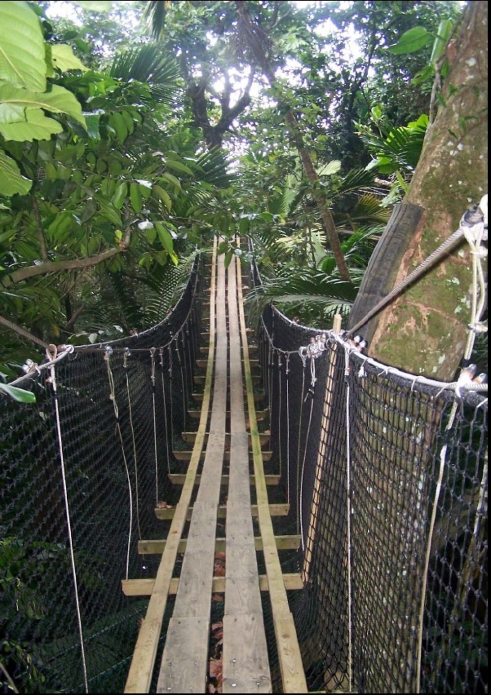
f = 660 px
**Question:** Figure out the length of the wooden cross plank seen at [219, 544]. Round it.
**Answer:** roughly 0.8 m

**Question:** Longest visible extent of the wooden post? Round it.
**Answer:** roughly 1.1 m

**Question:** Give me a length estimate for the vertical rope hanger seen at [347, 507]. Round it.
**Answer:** roughly 1.1 m

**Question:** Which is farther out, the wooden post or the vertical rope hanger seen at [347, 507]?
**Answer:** the wooden post

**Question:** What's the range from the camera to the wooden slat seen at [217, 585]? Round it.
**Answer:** roughly 2.7 m

